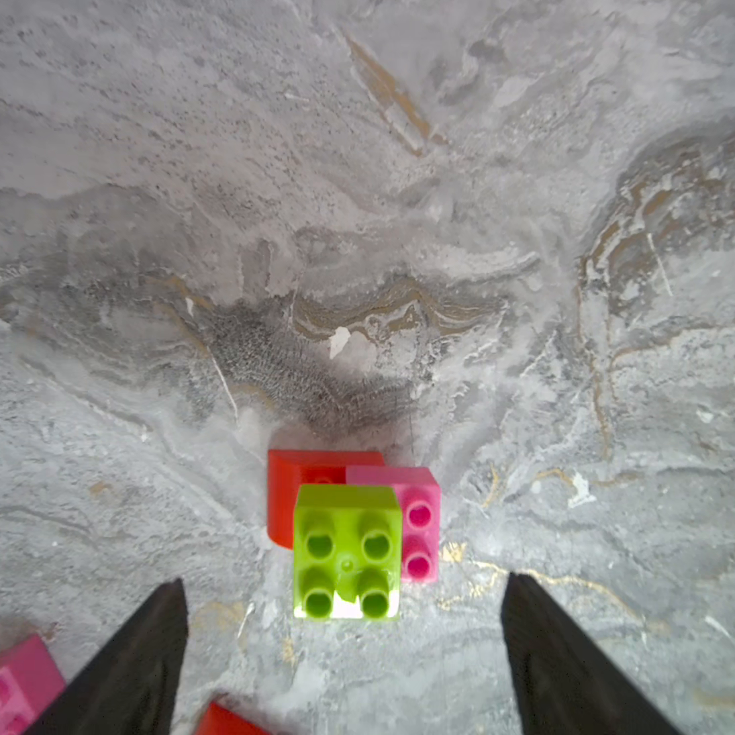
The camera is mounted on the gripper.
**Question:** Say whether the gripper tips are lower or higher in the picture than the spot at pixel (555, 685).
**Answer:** In the picture, the gripper tips appear higher than the spot at pixel (555, 685).

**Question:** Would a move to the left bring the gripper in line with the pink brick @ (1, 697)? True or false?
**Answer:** True.

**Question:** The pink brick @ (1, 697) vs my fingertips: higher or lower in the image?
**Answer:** In the image, the pink brick @ (1, 697) appears lower than the fingertips.

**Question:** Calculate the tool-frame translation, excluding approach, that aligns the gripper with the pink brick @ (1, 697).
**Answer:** Move 129 millimeters to the left and 100 millimeters down.

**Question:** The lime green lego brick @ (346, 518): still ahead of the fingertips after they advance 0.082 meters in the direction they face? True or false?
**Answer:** False.

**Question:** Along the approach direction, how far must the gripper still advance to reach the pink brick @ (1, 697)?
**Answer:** The pink brick @ (1, 697): 32 millimeters.

